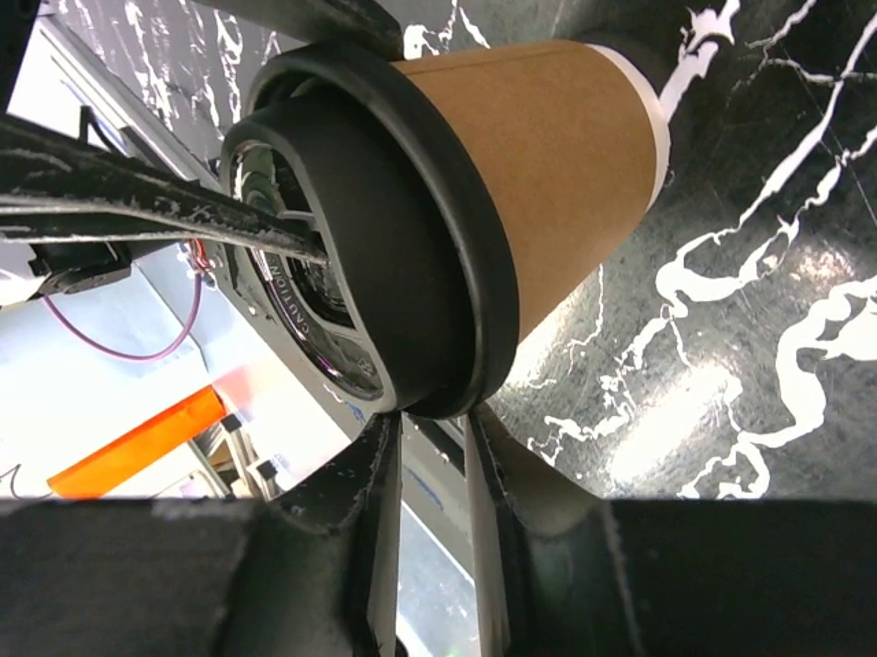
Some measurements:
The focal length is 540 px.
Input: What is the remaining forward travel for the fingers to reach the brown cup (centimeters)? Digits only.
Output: 2.7
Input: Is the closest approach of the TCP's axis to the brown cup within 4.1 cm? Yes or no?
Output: no
